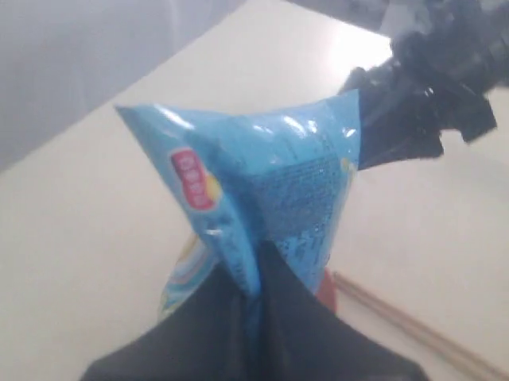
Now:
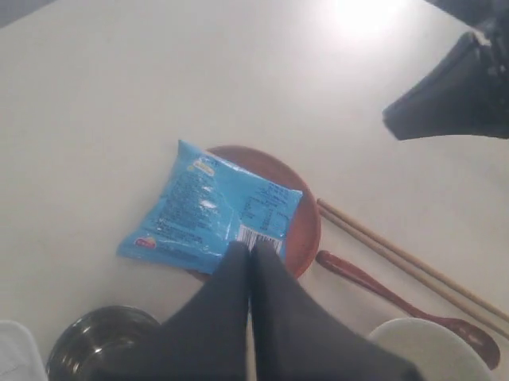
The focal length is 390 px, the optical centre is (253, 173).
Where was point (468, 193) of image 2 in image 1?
[488, 252]
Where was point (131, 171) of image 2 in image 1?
[157, 256]
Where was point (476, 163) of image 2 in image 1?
[494, 220]
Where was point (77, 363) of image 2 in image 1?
out of view
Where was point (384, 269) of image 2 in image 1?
[407, 339]
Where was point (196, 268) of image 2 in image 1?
hidden
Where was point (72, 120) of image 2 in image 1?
[105, 213]
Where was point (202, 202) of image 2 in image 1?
hidden
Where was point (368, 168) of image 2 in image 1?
[383, 235]
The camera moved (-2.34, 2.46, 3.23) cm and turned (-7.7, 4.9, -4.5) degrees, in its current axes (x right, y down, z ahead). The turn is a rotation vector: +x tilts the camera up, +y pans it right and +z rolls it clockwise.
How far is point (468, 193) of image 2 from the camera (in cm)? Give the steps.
Match in image 1: (488, 252)
Lens distortion: small
With the camera's turn undone = (488, 252) rotated by (7.7, -4.9, 4.5) degrees = (436, 212)
Shift in x = 436 − 468 = -32 px
Pixels from centre = 436 − 253 = 183 px
Depth = (focal length × move right − pixels from centre × move ahead) / shift = (390 × (-2.34) − 183 × 3.23) / (-32) = (-912.6 − 591.09) / (-32) = -1503.69 / (-32) = 47.0 cm
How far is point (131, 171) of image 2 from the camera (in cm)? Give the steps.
Match in image 1: (157, 256)
Lens distortion: small
With the camera's turn undone = (157, 256) rotated by (7.7, -4.9, 4.5) degrees = (119, 195)
Shift in y = 195 − 171 = 24 px
Pixels from centre = 195 − 173 = 22 px
Depth = (focal length × move down − pixels from centre × move ahead) / shift = (390 × 2.46 − 22 × 3.23) / 24 = (959.4 − 71.06) / 24 = 888.34 / 24 = 37.0 cm
